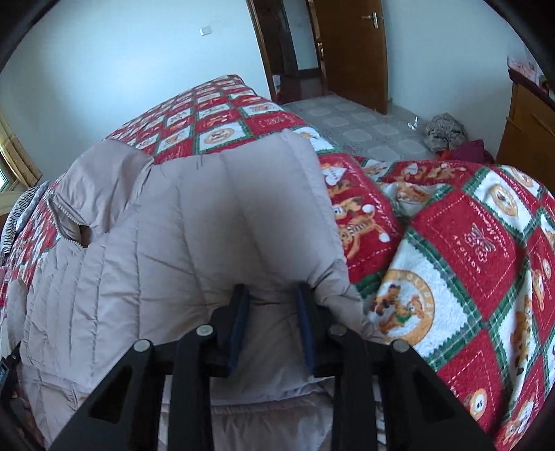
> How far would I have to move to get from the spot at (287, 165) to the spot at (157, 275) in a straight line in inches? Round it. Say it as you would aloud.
five inches
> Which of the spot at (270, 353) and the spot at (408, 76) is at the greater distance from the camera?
the spot at (408, 76)
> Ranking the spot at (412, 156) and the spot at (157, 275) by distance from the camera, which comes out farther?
the spot at (412, 156)
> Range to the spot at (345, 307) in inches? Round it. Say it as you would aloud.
four inches
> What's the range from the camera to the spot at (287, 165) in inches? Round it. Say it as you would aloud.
six inches
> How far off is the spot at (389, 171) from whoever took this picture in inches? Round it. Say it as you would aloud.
twelve inches
